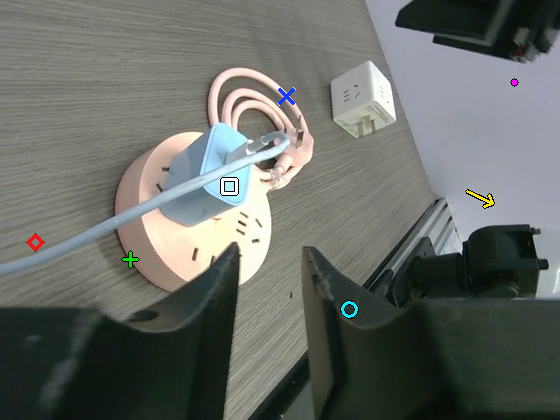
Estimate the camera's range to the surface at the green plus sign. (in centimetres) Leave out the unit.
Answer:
19.1
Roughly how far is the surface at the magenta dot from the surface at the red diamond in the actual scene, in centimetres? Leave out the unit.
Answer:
72.6
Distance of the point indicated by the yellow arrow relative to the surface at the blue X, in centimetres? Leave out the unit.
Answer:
54.7
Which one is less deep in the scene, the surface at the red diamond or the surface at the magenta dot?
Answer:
surface at the red diamond
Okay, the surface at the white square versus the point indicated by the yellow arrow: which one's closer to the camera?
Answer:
surface at the white square
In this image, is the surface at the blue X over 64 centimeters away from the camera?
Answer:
No
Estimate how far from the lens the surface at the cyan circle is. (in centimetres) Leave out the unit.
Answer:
8.0
